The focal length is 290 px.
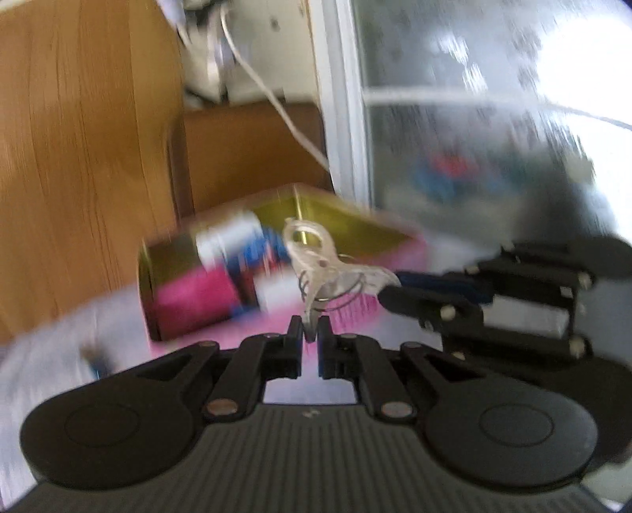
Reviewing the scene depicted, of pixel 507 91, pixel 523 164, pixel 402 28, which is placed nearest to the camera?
pixel 507 91

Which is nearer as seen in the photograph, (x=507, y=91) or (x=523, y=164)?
(x=507, y=91)

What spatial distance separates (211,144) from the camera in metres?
0.49

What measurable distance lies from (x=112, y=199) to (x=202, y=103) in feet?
0.78

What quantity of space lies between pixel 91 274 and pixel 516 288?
0.57 metres

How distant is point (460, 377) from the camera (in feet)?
0.23

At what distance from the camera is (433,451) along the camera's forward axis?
1.81 inches

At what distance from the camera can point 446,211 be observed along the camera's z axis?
1.940ft

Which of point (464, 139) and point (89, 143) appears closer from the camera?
point (89, 143)

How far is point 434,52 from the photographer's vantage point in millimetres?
442

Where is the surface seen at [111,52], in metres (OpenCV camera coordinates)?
(-0.317, -0.323, 0.312)

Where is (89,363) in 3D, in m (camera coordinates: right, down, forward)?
(-0.271, 0.138, 0.272)

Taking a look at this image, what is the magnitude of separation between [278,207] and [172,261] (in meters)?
0.22

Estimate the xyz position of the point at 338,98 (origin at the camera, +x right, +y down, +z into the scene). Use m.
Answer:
(0.073, -0.367, 0.633)

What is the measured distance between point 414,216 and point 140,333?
60.2 cm

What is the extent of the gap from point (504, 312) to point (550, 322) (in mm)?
65

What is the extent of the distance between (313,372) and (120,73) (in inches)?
20.01

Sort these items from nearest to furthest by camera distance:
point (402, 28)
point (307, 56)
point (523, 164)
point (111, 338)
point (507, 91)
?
point (111, 338) → point (507, 91) → point (523, 164) → point (402, 28) → point (307, 56)

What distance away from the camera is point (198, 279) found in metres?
0.31

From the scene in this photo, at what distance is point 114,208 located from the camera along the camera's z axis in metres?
0.42

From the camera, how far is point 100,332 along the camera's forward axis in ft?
1.10

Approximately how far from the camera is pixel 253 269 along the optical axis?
1.235 ft

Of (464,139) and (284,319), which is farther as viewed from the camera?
(464,139)
